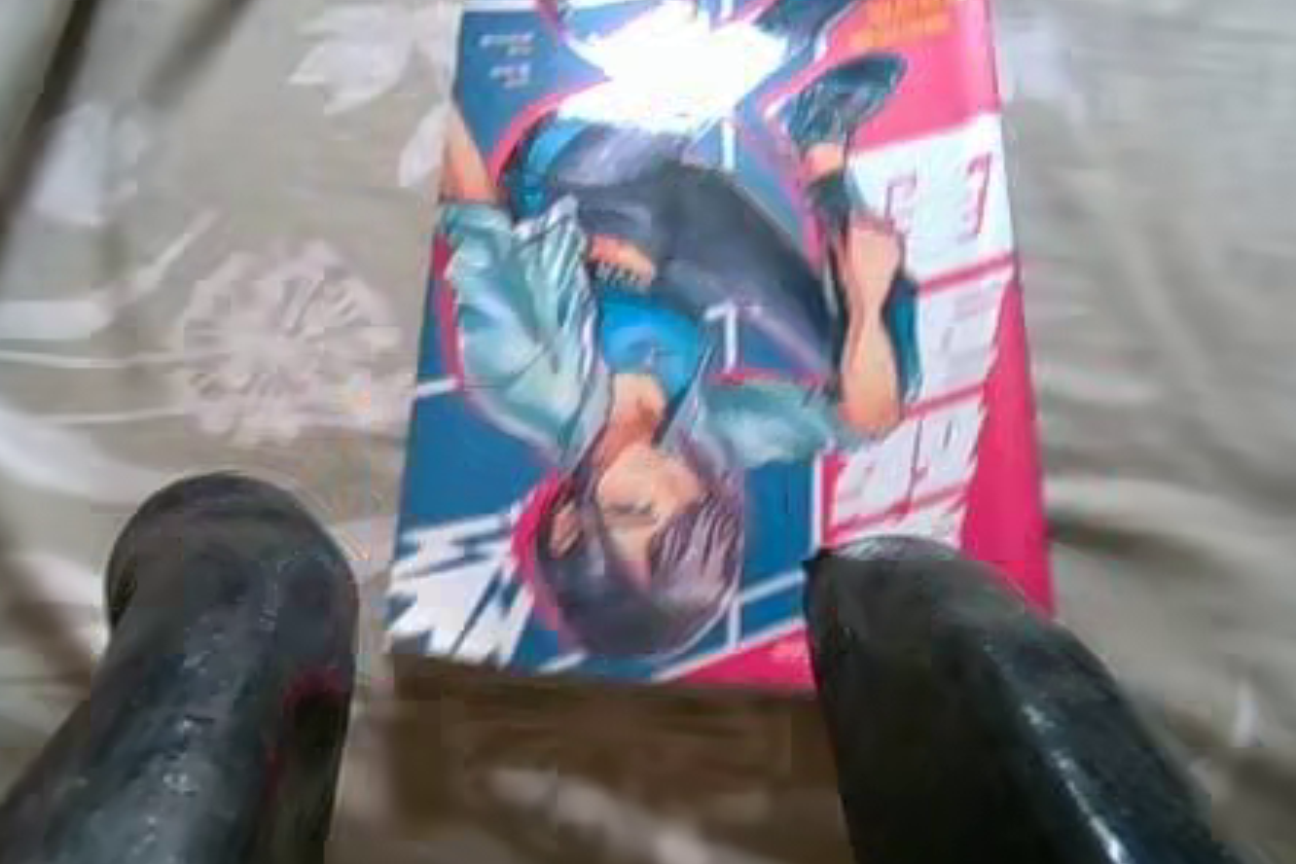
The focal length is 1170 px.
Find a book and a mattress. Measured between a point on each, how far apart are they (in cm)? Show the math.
Book: pixel (722, 325), depth: about 25.5 cm
Mattress: pixel (126, 264), depth: about 27.3 cm
Offset across the image: about 13.8 cm
Depth offset = 27.3 - 25.5 = 1.8 cm
Total distance = sqrt(offset across the image^2 + depth offset^2) = sqrt(13.8^2 + 1.8^2) = 13.9 cm
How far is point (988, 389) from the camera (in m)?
0.251
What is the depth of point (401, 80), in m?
0.285
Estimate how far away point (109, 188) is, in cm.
28.2
